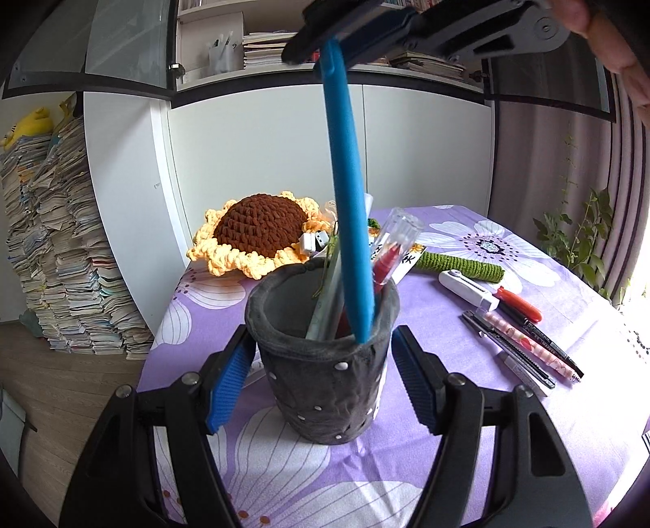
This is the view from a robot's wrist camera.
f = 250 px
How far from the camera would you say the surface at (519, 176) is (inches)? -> 26.2
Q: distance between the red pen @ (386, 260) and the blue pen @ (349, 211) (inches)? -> 1.2
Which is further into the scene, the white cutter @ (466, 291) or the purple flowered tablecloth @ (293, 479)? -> white cutter
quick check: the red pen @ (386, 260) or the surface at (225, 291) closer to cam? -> red pen @ (386, 260)
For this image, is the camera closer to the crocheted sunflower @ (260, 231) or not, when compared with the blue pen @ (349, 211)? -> nope
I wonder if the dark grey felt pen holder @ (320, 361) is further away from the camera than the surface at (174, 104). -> nope
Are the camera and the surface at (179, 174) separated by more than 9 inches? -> yep
